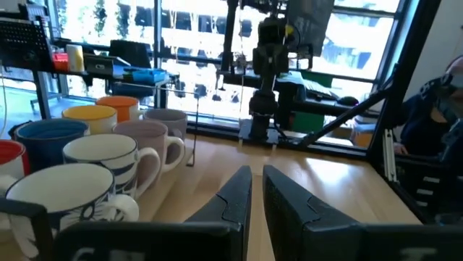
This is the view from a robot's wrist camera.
The off-center distance of the bluish-grey mug near column 44, row 148 from the gripper centerline is 0.264 m to the left.
The approach-axis offset between the TCP and the bluish-grey mug near column 44, row 148 is 0.186 m.
